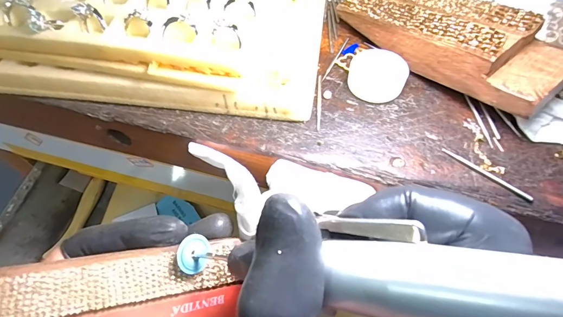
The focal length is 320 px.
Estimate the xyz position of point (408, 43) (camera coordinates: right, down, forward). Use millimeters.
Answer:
(73, -66, 184)

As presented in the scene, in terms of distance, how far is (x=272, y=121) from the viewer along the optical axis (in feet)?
0.597

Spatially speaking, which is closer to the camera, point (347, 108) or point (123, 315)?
point (123, 315)

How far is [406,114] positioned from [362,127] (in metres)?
0.027

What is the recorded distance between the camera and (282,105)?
0.178 meters

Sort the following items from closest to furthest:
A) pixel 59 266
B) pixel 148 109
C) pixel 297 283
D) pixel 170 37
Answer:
pixel 297 283 < pixel 59 266 < pixel 170 37 < pixel 148 109

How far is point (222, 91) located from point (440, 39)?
0.119 meters

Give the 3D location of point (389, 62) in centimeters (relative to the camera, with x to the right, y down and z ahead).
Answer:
(6.3, -5.6, 18.7)

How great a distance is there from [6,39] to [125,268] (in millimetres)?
149

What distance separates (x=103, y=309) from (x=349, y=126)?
0.483 feet

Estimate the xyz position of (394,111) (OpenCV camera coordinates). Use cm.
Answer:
(6.4, -2.7, 18.3)

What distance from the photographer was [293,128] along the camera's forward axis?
0.589 ft

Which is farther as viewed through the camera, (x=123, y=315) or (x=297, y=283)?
(x=123, y=315)

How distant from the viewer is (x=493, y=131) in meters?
0.171

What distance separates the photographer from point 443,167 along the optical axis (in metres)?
0.162

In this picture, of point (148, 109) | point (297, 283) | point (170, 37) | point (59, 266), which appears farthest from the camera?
point (148, 109)

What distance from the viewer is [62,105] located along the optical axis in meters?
0.195

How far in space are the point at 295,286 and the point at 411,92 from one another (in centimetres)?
14.8

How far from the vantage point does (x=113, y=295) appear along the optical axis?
0.141 meters

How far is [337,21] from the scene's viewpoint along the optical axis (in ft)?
0.746

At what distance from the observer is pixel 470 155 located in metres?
0.165

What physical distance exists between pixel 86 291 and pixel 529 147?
22.3cm

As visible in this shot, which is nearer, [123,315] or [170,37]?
[123,315]
